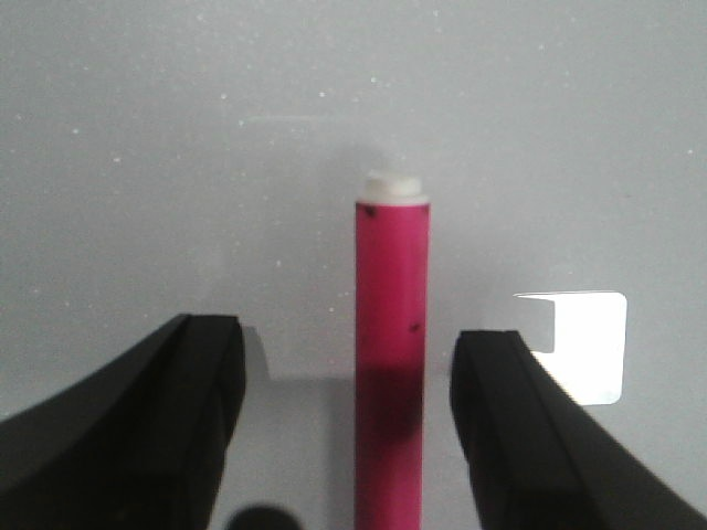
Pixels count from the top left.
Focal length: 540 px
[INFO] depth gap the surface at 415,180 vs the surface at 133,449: 4.0 centimetres
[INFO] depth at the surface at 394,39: 11.9 centimetres
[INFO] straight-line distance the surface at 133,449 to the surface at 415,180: 7.3 centimetres
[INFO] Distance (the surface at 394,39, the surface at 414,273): 5.2 centimetres
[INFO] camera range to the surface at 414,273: 11.1 centimetres
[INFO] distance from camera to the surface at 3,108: 12.0 centimetres
